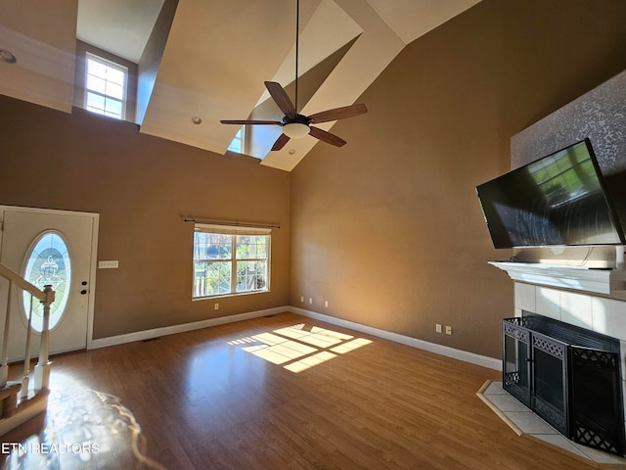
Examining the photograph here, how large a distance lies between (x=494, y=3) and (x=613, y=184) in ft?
9.20

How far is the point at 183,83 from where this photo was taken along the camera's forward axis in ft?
13.3

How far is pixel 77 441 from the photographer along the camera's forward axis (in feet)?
7.02

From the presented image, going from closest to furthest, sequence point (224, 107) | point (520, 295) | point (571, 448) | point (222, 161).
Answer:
1. point (571, 448)
2. point (520, 295)
3. point (224, 107)
4. point (222, 161)

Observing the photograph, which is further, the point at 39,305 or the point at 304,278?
the point at 304,278

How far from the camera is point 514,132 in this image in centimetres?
333

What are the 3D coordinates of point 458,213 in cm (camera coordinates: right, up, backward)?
(203, 29, -381)

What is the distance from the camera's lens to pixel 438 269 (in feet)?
13.1

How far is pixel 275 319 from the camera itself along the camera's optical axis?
581 cm

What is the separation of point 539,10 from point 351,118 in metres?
2.75

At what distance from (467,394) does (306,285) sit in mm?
3744

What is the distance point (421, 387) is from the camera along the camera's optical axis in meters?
3.04

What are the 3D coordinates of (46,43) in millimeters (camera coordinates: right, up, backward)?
(-3196, 2293, -3275)

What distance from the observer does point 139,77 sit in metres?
4.83

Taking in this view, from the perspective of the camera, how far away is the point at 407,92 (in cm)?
438

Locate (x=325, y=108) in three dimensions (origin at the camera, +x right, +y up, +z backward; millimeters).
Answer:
(228, 2364, -5098)

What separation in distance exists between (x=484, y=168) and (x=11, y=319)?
6413 millimetres

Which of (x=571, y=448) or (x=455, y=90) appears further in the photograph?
(x=455, y=90)

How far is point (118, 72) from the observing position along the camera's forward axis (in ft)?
16.0

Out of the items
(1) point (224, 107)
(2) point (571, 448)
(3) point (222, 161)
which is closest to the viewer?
(2) point (571, 448)

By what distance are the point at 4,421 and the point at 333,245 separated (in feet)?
15.2

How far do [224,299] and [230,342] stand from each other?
1266 mm

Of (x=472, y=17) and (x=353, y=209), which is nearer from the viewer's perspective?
(x=472, y=17)
